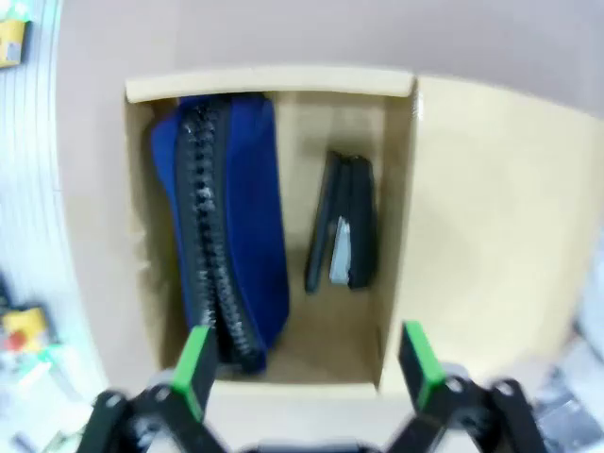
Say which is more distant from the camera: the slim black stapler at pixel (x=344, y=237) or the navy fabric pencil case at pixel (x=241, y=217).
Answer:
The slim black stapler
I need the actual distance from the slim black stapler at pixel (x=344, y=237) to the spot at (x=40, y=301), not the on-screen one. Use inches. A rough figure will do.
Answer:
23 in
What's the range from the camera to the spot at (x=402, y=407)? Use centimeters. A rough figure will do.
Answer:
36 cm
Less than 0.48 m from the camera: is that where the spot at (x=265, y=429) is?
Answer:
Yes
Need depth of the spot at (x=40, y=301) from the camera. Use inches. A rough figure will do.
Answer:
19 in
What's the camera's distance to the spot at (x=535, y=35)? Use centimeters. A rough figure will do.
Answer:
23 cm
